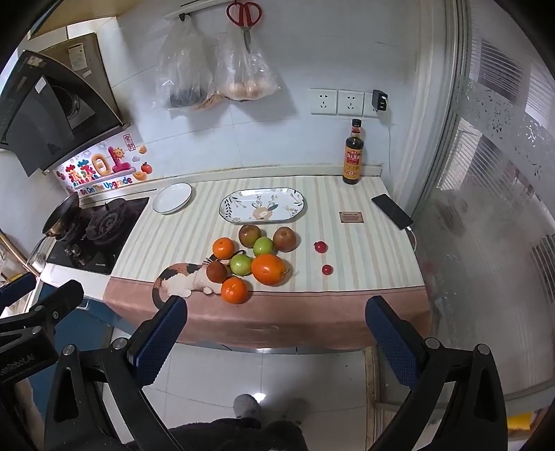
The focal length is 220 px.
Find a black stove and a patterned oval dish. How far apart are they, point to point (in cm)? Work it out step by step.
Black stove: pixel (91, 245), depth ≈ 68.9 cm
Patterned oval dish: pixel (259, 204), depth ≈ 71.8 cm
Offset in the image plane ≈ 77.7 cm
Depth offset = 71.8 − 68.9 = 2.9 cm
Total distance = √(offset in the image plane² + depth offset²) = √(77.7² + 2.9²) = 77.8 cm
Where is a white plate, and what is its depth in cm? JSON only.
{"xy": [172, 198], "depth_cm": 79.9}
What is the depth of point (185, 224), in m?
0.70
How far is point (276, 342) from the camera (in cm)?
53.4
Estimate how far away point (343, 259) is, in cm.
55.9
